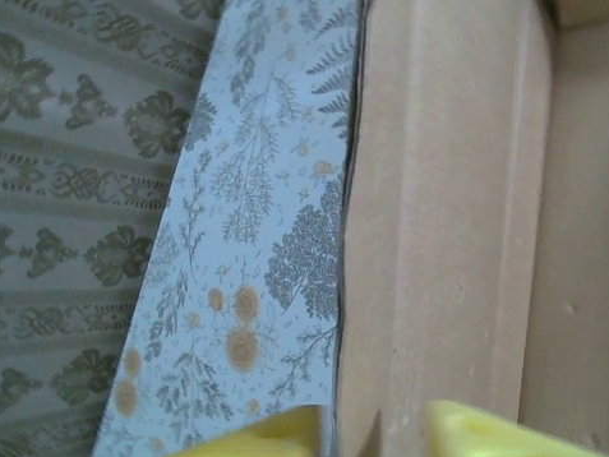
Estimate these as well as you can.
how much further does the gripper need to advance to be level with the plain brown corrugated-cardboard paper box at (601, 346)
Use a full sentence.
Along where the gripper points, the separation between its tips and the plain brown corrugated-cardboard paper box is 0.165 m.
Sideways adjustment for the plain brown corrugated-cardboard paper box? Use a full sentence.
The horizontal offset in the image from the tool tip to the plain brown corrugated-cardboard paper box is 0.135 m right.
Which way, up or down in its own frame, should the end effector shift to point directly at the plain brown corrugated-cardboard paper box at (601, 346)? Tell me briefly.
It's down.
